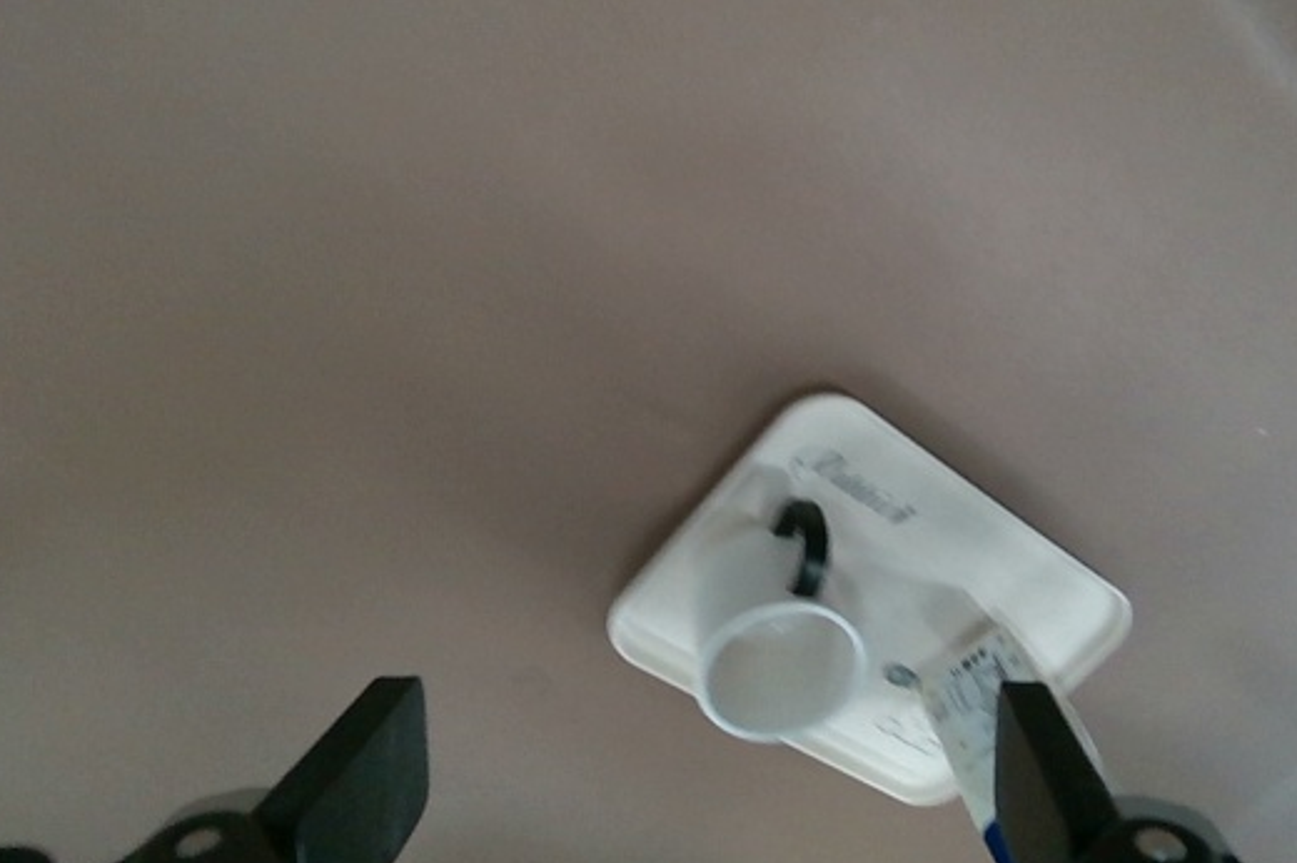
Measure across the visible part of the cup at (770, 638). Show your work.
True span ≈ 12.5 cm
Endpoints: (733, 524), (801, 733)
Span in the image = √((801 - 733)² + (733 - 524)²) = 220 px
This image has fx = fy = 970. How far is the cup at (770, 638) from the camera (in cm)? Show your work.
Distance from the camera = focal length · true span / span in the image = 970 · 12.5 / 220 = 55.1 cm
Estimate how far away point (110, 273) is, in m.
0.469
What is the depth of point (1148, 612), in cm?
67.6
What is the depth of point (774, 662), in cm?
56.9
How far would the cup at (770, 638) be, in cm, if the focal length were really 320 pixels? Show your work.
Distance from the camera = focal length · true span / span in the image = 320 · 12.5 / 220 = 18.2 cm
